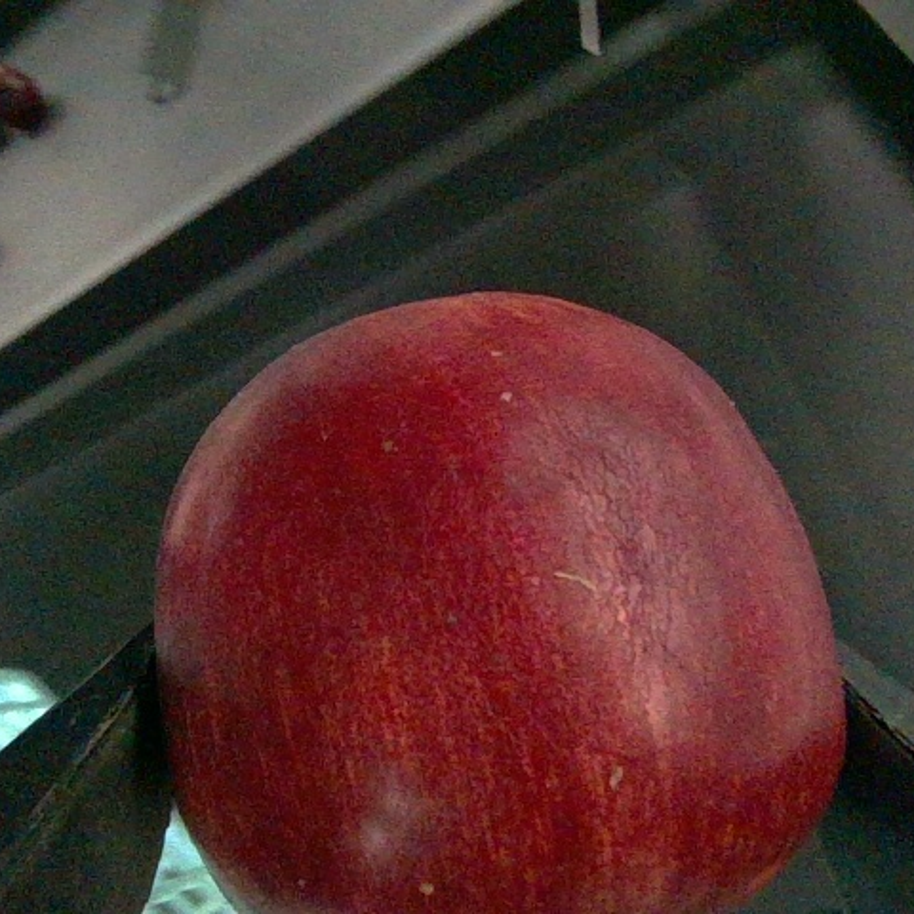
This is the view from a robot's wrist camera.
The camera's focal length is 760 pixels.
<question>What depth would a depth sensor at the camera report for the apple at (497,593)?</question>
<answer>Somewhere near 61 mm.</answer>
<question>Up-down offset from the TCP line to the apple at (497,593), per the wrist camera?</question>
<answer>31 mm up in the wrist view.</answer>
